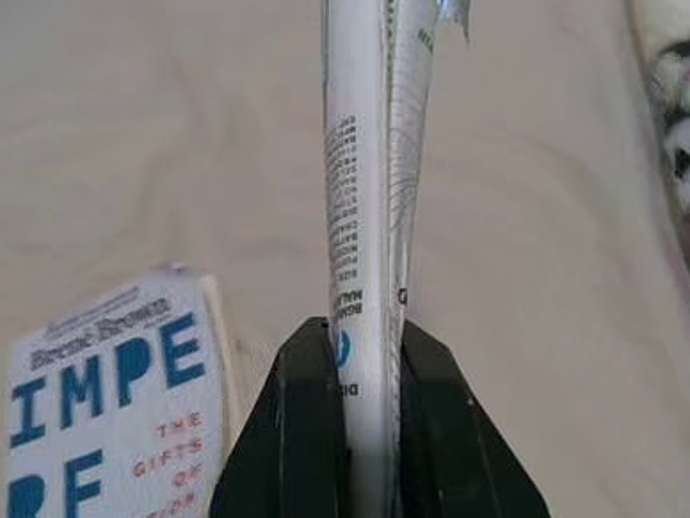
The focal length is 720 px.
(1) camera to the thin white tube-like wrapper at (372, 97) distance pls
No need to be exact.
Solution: 9 centimeters.
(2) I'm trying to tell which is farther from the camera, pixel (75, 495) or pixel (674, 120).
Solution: Pixel (674, 120).
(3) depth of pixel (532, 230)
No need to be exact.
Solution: 43 centimeters.
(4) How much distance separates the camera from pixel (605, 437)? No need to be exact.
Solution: 36 centimeters.
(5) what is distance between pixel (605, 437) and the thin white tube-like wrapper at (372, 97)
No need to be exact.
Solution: 31 centimeters.
